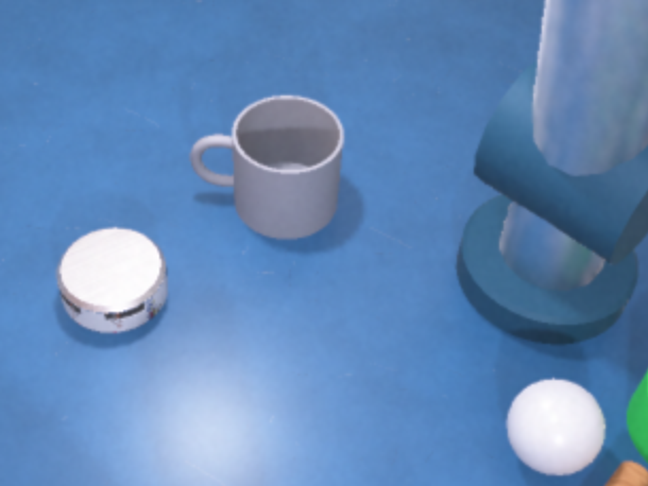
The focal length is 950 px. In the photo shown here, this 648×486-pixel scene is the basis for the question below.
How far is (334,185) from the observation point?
31.30 inches

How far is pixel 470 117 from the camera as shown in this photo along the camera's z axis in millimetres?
921

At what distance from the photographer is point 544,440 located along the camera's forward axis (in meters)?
0.637

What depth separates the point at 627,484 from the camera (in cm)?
65.0

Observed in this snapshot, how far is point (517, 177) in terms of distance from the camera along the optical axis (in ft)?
2.205

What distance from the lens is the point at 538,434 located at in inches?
25.15

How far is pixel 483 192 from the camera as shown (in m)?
0.858

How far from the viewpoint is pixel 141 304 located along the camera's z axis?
0.720 meters

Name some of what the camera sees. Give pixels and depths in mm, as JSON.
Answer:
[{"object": "mug", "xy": [281, 145], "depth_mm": 846}]

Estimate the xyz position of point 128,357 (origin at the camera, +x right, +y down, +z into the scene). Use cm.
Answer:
(-15.1, 8.9, 72.3)
